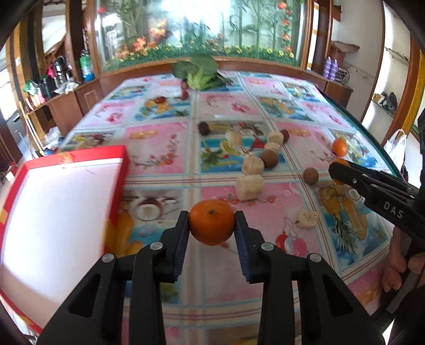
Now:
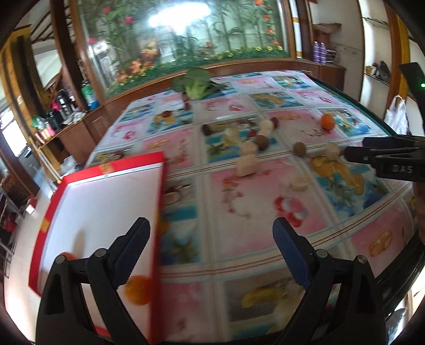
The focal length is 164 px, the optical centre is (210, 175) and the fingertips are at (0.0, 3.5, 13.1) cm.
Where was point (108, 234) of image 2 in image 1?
[57, 243]
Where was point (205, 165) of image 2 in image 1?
[197, 174]
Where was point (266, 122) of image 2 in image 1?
[277, 134]
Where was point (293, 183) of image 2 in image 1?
[301, 219]
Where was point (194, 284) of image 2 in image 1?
[172, 328]
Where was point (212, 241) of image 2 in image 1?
[197, 281]
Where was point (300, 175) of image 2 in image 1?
[308, 210]
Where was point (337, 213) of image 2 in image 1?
[339, 260]
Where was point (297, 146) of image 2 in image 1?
[310, 172]
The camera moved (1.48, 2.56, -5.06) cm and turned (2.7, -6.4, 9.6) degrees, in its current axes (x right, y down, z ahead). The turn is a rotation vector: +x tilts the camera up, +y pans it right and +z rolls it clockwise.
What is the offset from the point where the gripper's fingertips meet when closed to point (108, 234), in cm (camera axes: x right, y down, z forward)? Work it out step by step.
Match in image 1: (57, 243)
Lens distortion: too large to triangulate
Depth by eye ≈ 18.0 cm
Right of the camera ≈ -13.9 cm
Down from the camera ≈ 8.0 cm
Offset = (right, down, depth) - fingertips = (-13.9, 8.0, 18.0) - (0.0, 3.5, 13.1) = (-13.9, 4.5, 4.9) cm
Between the fingers? no
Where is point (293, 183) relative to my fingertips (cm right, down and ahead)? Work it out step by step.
Match in image 1: (301, 219)
Lens distortion: too large to triangulate
Depth by eye ≈ 18.6 cm
Right of the camera ≈ 10.4 cm
Down from the camera ≈ 1.1 cm
Offset = (right, down, depth) - fingertips = (10.4, 1.1, 18.6) - (0.0, 3.5, 13.1) = (10.4, -2.4, 5.5) cm
Between the fingers? no
